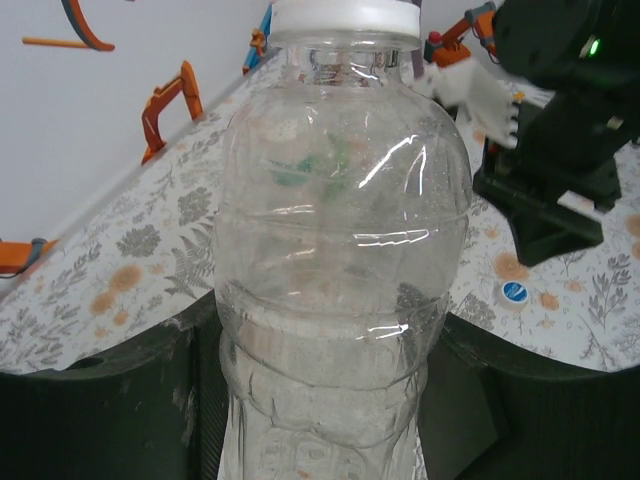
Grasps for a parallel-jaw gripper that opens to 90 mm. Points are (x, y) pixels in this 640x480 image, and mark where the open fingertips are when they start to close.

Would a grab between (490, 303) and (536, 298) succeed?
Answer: Yes

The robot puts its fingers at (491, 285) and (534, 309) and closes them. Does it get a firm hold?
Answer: Yes

